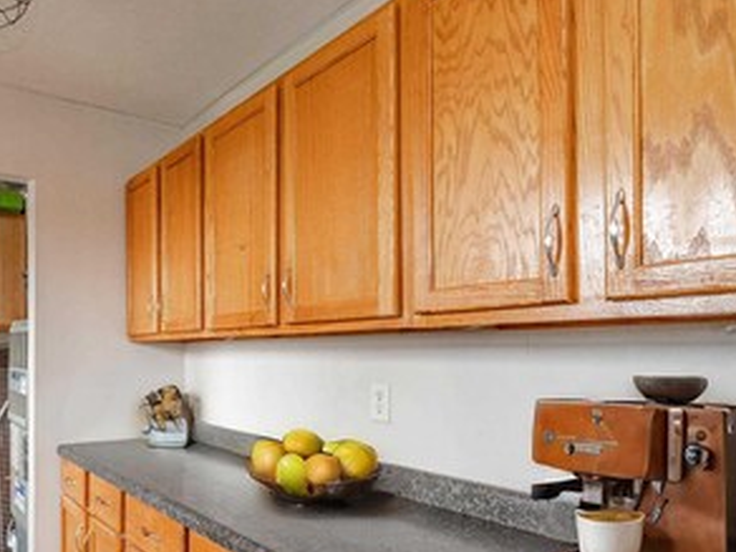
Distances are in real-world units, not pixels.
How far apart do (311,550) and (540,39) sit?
1.09 meters

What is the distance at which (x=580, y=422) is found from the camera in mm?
1171

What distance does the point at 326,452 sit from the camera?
1.70 meters

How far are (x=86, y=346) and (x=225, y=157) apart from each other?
115 centimetres

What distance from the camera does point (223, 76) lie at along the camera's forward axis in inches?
102

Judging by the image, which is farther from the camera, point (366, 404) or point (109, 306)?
point (109, 306)

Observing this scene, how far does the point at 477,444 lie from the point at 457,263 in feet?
1.82

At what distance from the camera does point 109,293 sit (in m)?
2.62

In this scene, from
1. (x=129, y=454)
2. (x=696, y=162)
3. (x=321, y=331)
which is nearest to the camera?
(x=696, y=162)

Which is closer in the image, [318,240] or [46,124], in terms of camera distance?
[318,240]

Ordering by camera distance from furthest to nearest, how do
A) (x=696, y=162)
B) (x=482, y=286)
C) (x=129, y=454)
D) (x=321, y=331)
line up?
(x=129, y=454)
(x=321, y=331)
(x=482, y=286)
(x=696, y=162)

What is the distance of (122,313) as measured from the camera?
265cm

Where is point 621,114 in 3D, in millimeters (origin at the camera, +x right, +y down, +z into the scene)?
(387, -255, 1204)

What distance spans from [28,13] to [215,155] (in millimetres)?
793

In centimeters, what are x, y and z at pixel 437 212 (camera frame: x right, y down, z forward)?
(13, -13, 144)

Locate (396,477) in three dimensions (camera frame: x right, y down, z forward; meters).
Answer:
(0.07, 0.60, 1.81)

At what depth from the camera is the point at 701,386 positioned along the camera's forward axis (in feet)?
3.93

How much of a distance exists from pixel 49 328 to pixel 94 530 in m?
0.92

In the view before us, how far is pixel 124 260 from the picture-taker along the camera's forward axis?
2.69 metres

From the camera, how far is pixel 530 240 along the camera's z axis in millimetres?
1291

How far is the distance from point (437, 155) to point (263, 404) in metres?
1.32

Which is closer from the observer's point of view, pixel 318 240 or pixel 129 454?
pixel 318 240

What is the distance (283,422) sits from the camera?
226 cm
